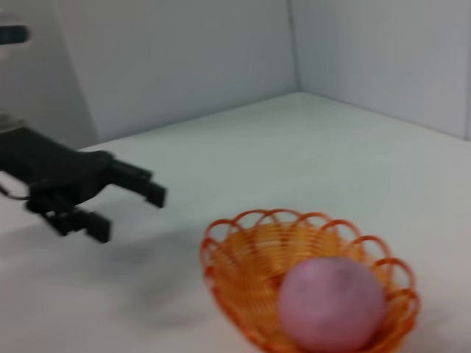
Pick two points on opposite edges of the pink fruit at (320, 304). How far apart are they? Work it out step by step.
Physical size: about 6.2 cm
Endpoints: (279, 304), (385, 304)
Size in pixels = 385 - 279 = 106 px
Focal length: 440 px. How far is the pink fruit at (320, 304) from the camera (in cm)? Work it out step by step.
Depth = focal length * physical size / size in pixels = 440 * 6.2 / 106 = 25.7 cm
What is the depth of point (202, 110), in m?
0.827
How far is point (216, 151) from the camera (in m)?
0.642
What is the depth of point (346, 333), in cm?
24.8
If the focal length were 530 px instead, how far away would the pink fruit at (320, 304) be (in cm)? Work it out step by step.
Depth = focal length * physical size / size in pixels = 530 * 6.2 / 106 = 31.0 cm
